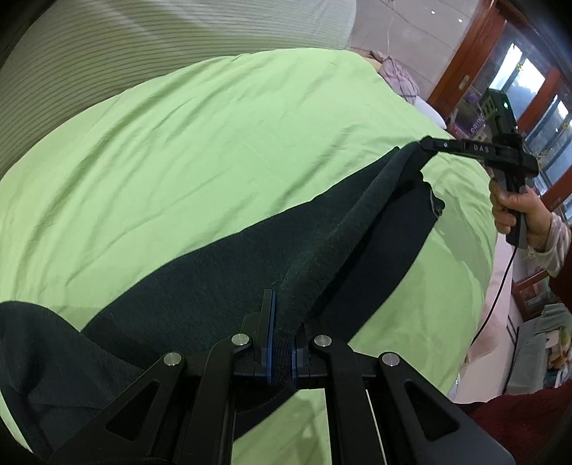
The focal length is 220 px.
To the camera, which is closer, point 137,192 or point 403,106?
point 137,192

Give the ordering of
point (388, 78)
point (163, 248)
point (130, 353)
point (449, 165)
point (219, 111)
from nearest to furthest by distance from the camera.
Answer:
point (130, 353), point (163, 248), point (219, 111), point (449, 165), point (388, 78)

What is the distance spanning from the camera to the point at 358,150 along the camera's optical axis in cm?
33.5

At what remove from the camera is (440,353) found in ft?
0.682

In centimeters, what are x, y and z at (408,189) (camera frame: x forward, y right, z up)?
(29.3, 19.1, 7.6)

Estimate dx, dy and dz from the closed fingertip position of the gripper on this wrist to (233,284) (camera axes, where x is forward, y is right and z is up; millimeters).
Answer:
(50, -41, -4)

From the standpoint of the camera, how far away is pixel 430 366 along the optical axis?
20.0cm

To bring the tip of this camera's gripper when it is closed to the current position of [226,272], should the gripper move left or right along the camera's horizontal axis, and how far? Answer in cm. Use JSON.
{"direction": "left", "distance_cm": 4.9}

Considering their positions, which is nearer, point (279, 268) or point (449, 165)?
point (279, 268)

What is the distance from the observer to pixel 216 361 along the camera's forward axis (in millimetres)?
65

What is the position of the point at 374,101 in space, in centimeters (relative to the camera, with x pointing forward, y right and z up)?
(45.2, 23.6, 35.2)

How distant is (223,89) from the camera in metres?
0.315

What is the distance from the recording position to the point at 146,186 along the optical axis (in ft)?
0.700

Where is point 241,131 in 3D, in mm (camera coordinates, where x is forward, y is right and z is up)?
(285, -58, 153)

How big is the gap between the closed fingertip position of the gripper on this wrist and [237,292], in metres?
0.060

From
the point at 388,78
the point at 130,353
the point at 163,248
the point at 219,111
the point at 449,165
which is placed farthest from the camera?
the point at 388,78

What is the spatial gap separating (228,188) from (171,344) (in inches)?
6.79

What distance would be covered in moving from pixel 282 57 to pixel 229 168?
426 mm

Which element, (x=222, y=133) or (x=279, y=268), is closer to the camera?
(x=279, y=268)

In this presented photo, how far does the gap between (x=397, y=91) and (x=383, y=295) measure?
49.50 inches

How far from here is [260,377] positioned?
0.063 metres

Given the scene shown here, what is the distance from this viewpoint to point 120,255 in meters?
0.193

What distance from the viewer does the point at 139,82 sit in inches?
9.61

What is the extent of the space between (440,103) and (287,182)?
200.6cm

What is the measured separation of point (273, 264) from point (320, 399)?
14.0 cm

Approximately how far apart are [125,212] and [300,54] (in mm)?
593

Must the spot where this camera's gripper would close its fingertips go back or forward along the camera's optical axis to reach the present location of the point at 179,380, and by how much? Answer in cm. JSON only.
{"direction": "back", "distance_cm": 7.5}
